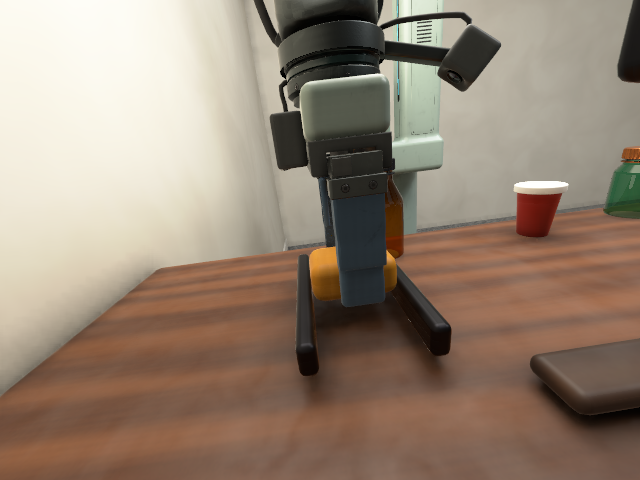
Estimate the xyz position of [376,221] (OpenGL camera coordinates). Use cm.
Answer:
(3.2, 1.1, -14.2)

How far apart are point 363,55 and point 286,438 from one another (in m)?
0.224

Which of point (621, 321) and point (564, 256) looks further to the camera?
point (564, 256)

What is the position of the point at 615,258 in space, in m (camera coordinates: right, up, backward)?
(0.329, -0.021, -0.277)

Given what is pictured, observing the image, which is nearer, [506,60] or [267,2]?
[267,2]

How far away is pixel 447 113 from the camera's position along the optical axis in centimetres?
224.0

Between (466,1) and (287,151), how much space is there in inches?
111.71

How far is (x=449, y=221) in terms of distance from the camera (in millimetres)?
2581

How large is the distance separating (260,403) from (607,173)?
12.737 feet

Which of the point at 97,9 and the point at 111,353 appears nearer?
the point at 111,353

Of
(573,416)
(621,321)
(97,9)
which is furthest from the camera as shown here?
(97,9)

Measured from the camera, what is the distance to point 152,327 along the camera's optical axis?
0.257 metres

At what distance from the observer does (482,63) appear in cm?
14.8

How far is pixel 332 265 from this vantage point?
0.205 m

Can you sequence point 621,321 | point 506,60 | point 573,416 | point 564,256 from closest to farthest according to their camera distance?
1. point 573,416
2. point 621,321
3. point 564,256
4. point 506,60

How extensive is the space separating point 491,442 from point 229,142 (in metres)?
1.071

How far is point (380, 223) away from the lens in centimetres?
14.2

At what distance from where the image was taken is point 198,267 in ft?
1.295

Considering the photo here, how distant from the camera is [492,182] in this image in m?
2.479

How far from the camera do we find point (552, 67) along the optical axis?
2.181 meters

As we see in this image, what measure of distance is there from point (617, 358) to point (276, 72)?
8.004 feet

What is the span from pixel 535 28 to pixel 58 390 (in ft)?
10.911

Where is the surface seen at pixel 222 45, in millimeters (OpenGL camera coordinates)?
(-418, 834, -1069)
